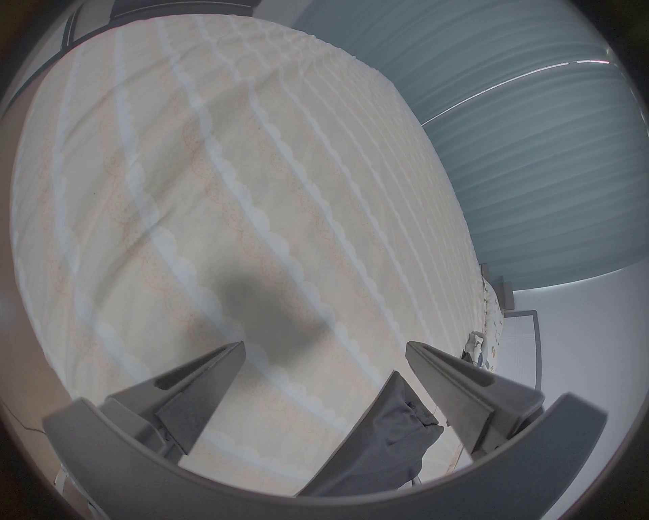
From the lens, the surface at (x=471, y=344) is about 52.9 cm away.
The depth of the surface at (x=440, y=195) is 58.6 cm.
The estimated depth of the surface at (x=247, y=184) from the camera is 14.9 cm.
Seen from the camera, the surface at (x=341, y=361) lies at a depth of 17.9 cm.
